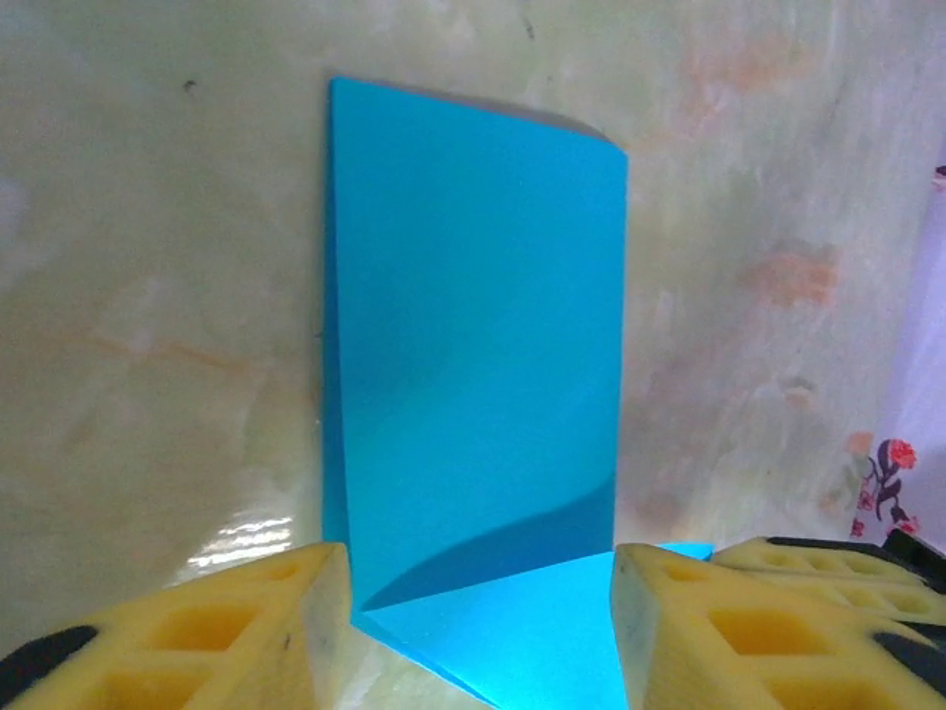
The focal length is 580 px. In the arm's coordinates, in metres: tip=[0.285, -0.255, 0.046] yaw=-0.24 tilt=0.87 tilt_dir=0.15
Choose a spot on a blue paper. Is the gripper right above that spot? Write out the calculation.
Blue paper: at (475, 222)
Spot straight below the gripper: (379, 487)
Error right in the image ≈ 0.028 m
Error up in the image ≈ 0.050 m
Image right, in the arm's axes = (cos(yaw), sin(yaw)) = (cos(-0.24), sin(-0.24)) = (0.971, -0.238)
Image up, in the arm's axes = (-sin(yaw), cos(yaw)) = (0.238, 0.971)
Move = error right × image right + error up × image up = 0.028 × (0.971, -0.238) + 0.050 × (0.238, 0.971) = (0.039, 0.042) m
Goal = tip + move = (0.285, -0.255) + (0.039, 0.042) = (0.324, -0.213) m
Length of the move = √(0.039² + 0.042²) = 0.057 m
Lined up (within 0.02 m)? 0.057 ≥ 0.02, so no
